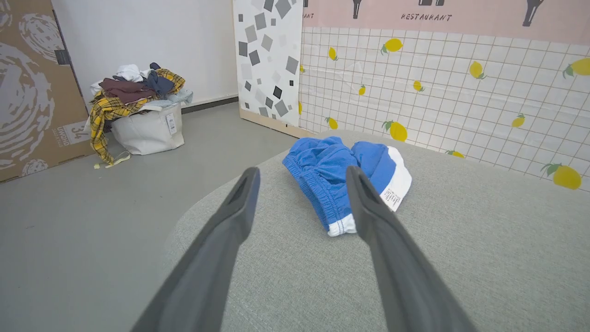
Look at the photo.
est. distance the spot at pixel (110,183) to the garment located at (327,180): 1147 mm
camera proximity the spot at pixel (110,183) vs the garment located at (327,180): the garment located at (327,180)
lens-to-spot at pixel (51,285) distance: 609 mm
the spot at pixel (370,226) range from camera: 89 mm
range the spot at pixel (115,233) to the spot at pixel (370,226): 982 mm
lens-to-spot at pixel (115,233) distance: 782 mm
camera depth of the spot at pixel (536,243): 262 mm
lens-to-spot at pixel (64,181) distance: 1038 mm
